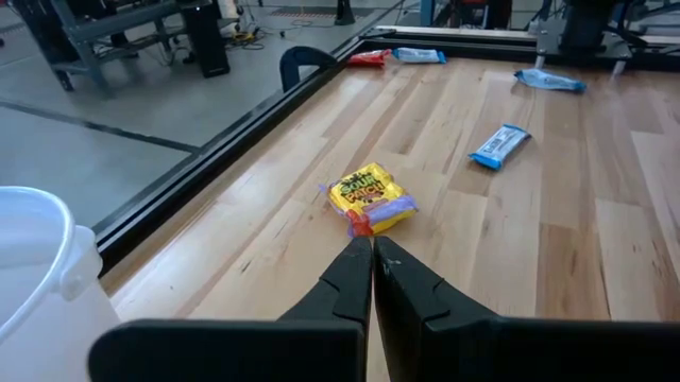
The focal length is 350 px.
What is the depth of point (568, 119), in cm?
41.9
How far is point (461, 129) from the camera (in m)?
0.419
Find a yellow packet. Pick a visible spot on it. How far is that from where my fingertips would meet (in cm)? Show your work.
Where the fingertips would meet: pixel (374, 254), depth ≈ 11.0 cm
Yellow packet: pixel (369, 200), depth ≈ 30.3 cm
Ahead = object depth − fingertip depth = 30.3 − 11.0 = 19.3 cm
Right of the fingertips ≈ 1.4 cm
Down from the fingertips ≈ -1.4 cm
Total distance = √(ahead² + right² + down²) = √(19.3² + 1.4² + (-1.4)²) = 19.4 cm
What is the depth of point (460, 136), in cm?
40.8
